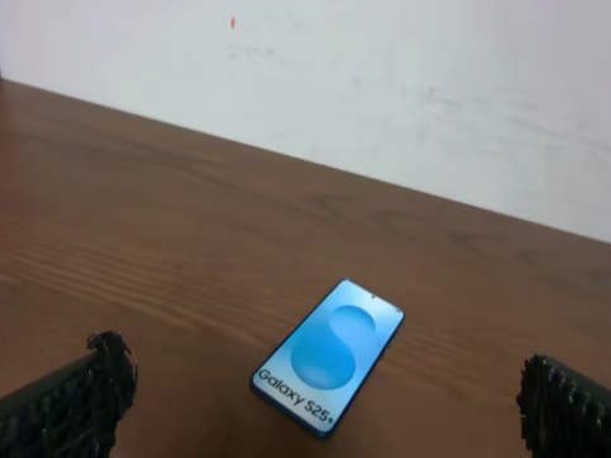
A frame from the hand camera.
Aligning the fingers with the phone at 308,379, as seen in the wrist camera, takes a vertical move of 0.179 metres down.
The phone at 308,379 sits 0.327 metres from the camera.
